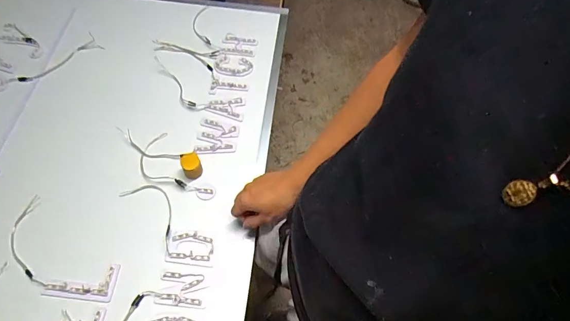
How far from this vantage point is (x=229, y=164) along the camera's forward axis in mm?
711

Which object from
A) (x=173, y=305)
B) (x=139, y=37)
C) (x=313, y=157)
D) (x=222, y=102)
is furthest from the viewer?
(x=139, y=37)

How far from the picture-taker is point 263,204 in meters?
0.525

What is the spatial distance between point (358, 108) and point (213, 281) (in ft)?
1.151

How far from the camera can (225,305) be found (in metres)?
0.555

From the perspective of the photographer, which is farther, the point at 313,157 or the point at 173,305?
the point at 173,305

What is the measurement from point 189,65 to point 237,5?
0.221 meters

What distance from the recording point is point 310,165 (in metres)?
0.497

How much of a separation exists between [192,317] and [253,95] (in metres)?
0.429

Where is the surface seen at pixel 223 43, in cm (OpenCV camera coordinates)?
(-13.9, -26.4, 79.0)

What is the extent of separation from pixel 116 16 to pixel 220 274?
76.4 cm

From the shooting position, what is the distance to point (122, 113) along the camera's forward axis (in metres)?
0.683

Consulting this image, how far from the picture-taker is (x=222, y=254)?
0.593 meters

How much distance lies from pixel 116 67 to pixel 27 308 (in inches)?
19.14

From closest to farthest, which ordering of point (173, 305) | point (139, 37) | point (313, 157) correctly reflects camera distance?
1. point (313, 157)
2. point (173, 305)
3. point (139, 37)

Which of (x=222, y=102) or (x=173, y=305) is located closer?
(x=173, y=305)

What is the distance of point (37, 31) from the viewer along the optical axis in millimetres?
966

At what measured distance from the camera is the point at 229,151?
2.242ft

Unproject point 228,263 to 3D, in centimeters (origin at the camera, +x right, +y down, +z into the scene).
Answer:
(-9.3, 16.8, 58.7)

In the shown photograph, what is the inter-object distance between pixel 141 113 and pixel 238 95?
0.199 m

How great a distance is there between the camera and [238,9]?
2.807ft

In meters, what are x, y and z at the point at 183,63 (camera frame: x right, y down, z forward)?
(-0.225, -0.214, 0.769)
